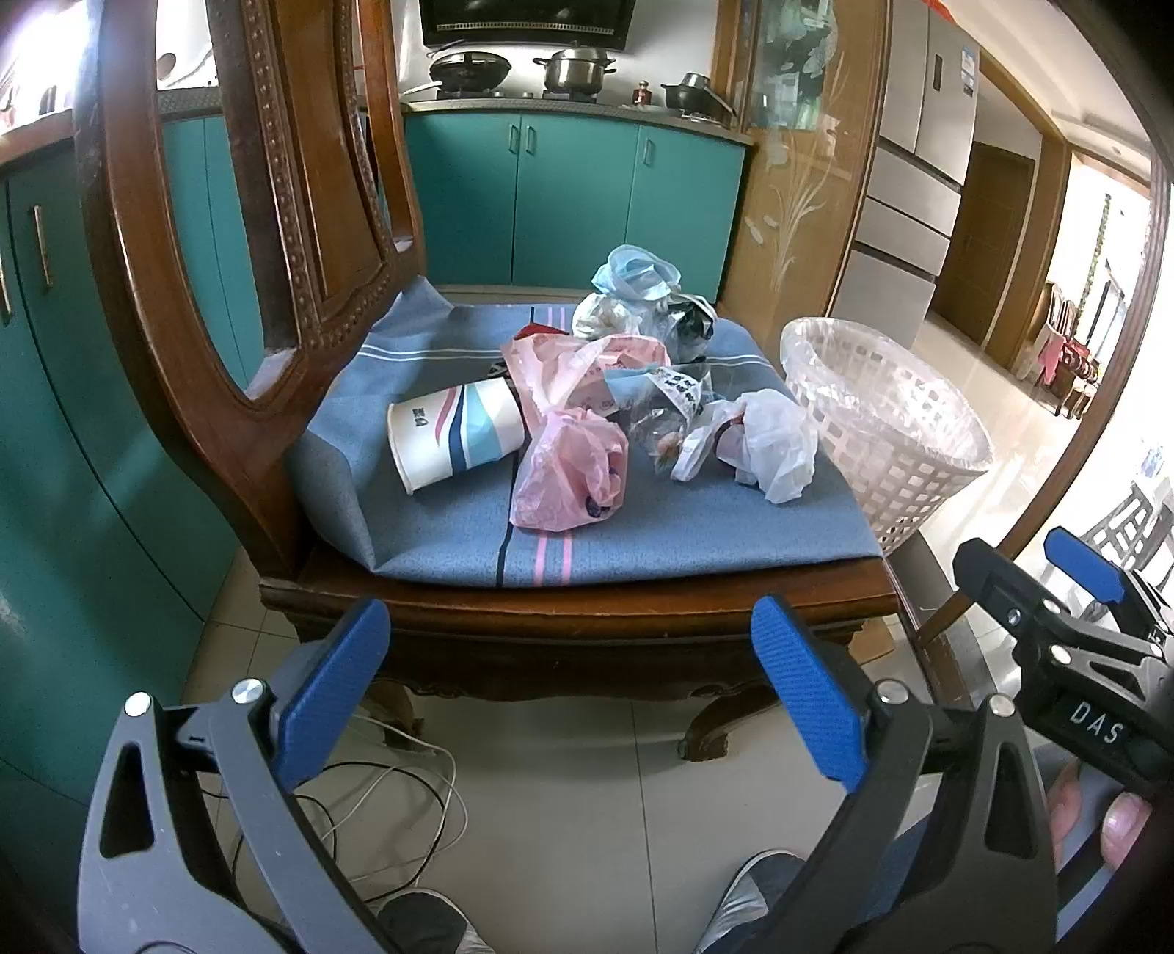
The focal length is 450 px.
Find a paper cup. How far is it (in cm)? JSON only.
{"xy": [451, 433], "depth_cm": 27.6}
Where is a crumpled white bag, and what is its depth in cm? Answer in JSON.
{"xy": [778, 440], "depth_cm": 26.3}
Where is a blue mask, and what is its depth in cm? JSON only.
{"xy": [635, 282], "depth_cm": 36.9}
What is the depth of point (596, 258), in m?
1.60
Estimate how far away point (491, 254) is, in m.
1.55
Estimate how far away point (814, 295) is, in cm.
105.1
